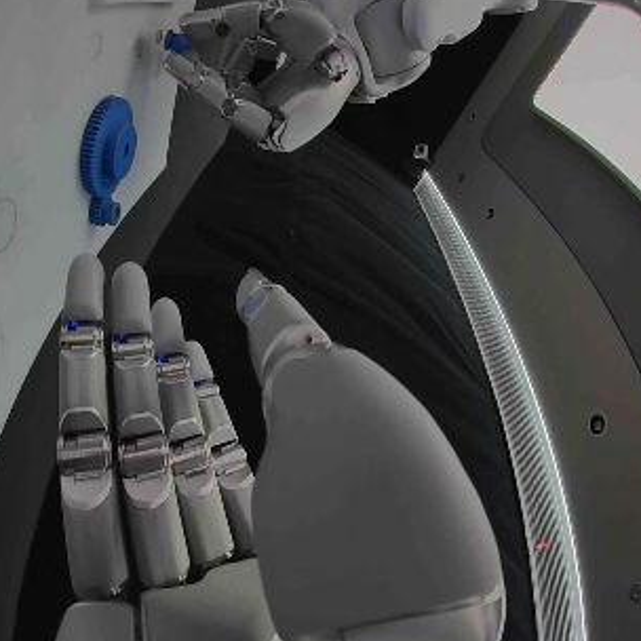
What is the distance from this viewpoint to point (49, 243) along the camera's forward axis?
0.127 meters

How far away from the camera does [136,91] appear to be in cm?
17.4

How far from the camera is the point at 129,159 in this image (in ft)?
0.575

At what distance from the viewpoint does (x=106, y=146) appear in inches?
5.83

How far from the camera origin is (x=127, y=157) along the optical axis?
0.562 ft

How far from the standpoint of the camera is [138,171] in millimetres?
237

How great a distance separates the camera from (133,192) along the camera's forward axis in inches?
9.60
